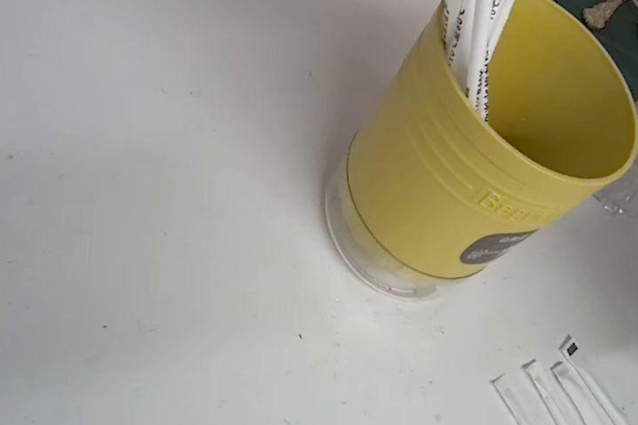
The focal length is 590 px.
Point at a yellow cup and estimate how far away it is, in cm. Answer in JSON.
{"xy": [445, 189], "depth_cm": 28.3}
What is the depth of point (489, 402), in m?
0.37
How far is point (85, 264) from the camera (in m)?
0.32
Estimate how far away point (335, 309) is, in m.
0.36
